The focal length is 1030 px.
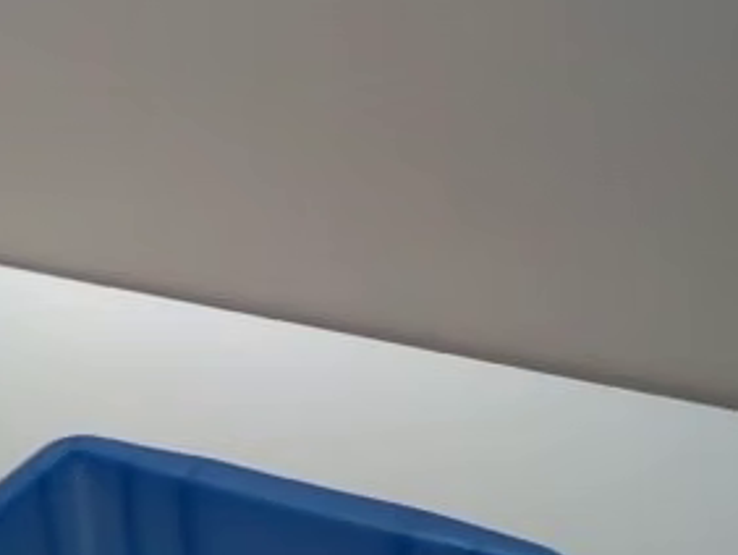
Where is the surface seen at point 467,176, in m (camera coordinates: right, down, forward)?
(0.050, -0.051, 0.548)

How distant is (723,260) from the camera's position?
0.51 m

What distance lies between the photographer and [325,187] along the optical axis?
581mm

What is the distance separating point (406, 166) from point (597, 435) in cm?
17.2

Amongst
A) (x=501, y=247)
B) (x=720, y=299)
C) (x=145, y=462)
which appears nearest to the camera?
(x=145, y=462)

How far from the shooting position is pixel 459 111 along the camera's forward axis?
537 mm

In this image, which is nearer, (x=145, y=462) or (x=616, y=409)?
(x=145, y=462)

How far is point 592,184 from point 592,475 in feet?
0.48

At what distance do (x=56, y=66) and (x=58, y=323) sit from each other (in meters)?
0.16

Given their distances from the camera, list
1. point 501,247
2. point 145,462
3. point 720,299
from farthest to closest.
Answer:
point 501,247 > point 720,299 > point 145,462

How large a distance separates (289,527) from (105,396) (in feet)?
0.77

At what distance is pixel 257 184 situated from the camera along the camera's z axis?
0.60 meters

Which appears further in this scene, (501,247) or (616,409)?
(501,247)

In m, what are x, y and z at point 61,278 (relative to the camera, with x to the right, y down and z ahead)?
(-0.200, 0.001, 0.656)

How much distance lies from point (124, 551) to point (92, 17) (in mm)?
360

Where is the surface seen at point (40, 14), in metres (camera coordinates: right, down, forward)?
(-0.196, -0.157, 0.611)

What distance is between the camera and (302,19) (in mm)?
552

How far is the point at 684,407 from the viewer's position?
1.714 ft

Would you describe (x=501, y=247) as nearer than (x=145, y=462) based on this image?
No

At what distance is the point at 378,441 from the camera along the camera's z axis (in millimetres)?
489

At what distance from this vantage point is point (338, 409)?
514mm

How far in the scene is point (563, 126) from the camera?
51.9 cm

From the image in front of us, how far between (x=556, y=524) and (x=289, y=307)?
23.9 cm
